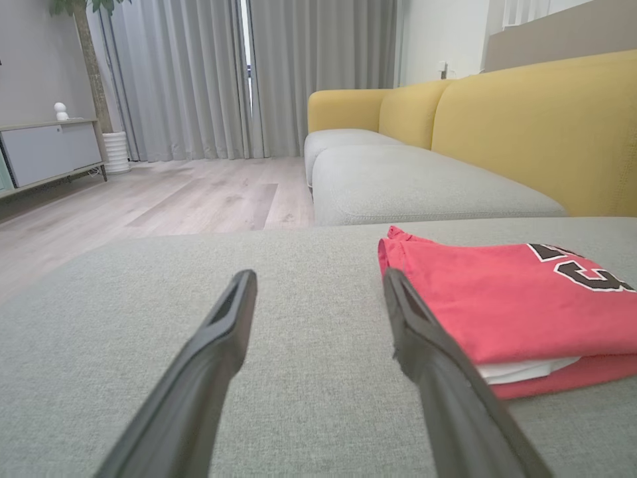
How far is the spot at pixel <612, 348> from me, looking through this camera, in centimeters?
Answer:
20.6
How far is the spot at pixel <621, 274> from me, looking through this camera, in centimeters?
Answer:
33.1
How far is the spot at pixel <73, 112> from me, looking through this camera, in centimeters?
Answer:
275.3
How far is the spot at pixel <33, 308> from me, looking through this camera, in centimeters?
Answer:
32.5
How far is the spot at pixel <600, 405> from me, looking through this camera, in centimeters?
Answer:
19.9
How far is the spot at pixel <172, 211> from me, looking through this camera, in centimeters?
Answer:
187.6
